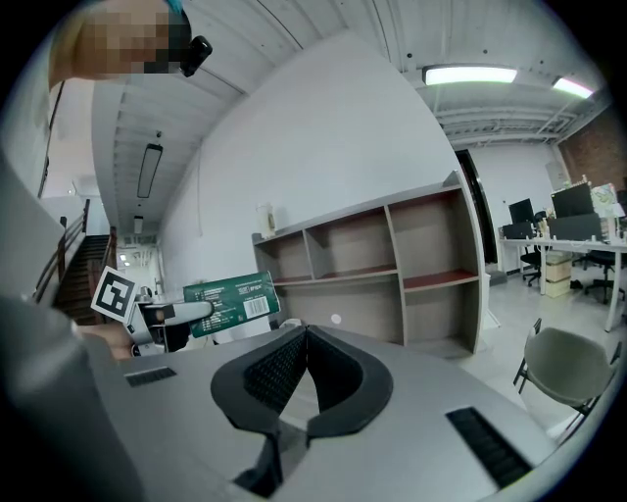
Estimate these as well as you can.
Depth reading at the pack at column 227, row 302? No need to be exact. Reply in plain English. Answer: Maybe 9 inches.
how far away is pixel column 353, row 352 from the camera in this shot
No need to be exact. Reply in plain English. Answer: 3 inches or so.
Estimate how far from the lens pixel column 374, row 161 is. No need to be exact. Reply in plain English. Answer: 21 inches, roughly.
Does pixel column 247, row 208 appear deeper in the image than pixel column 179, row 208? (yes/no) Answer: No.
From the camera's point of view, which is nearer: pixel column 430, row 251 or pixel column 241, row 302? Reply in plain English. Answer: Pixel column 241, row 302 is closer.
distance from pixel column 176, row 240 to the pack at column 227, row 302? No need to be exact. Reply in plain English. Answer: Roughly 104 inches in a straight line.
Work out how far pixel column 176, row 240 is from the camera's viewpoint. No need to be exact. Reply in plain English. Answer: Pixel column 176, row 240 sits about 74 inches away.
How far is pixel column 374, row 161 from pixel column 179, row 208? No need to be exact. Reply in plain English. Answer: Straight line: 102 inches.
